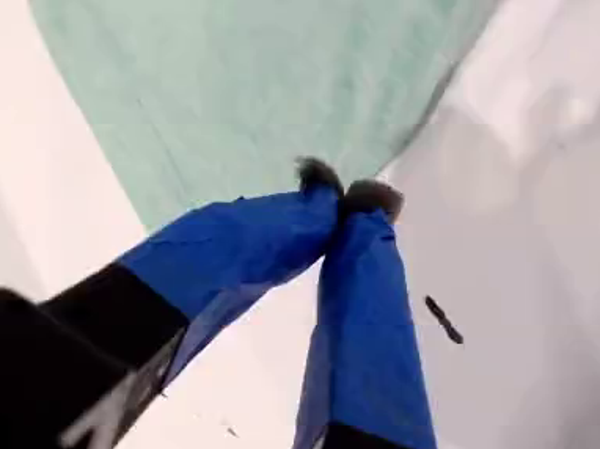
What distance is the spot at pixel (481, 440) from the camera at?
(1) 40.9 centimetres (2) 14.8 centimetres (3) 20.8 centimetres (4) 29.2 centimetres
(3) 20.8 centimetres
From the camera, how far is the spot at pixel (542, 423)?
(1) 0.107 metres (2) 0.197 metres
(2) 0.197 metres
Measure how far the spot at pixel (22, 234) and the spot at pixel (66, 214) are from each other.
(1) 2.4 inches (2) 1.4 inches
(2) 1.4 inches
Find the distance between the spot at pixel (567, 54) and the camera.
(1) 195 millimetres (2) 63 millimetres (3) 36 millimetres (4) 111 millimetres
(1) 195 millimetres
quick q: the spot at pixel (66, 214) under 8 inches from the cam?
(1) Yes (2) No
(2) No
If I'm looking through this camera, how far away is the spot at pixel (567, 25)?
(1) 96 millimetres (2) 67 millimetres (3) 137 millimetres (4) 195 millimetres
(4) 195 millimetres
